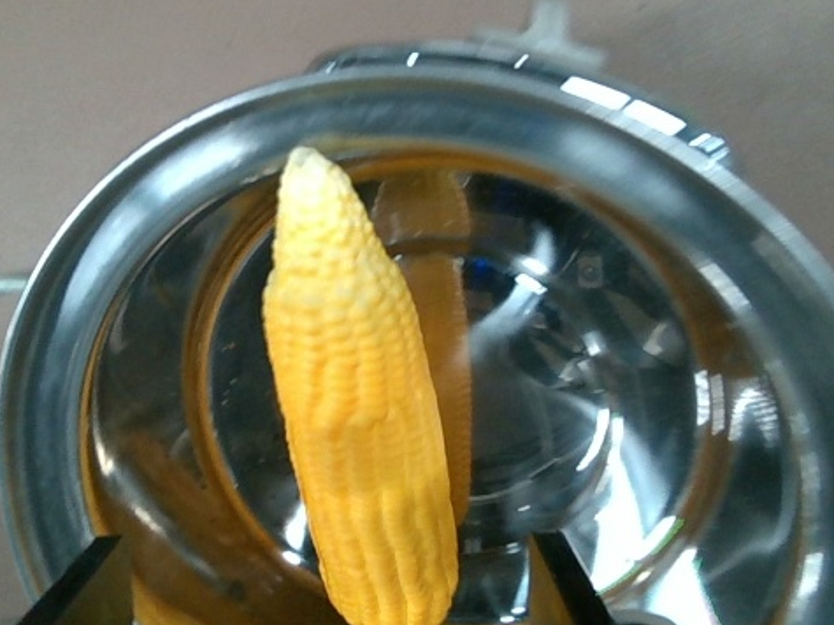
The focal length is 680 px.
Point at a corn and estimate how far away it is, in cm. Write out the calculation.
Position in the image: (357, 394)
Endpoints: (282, 412), (430, 381)
Span in the image = sqrt((430 - 282)^2 + (412 - 381)^2) = 151 px
Real span: about 3.8 cm
Distance from the camera = focal length * real span / span in the image = 680 * 3.8 / 151 = 17.1 cm
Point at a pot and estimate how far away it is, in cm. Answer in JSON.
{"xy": [687, 406], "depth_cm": 21.2}
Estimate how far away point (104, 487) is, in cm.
20.1
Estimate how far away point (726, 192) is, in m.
0.15
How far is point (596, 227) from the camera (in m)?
0.21
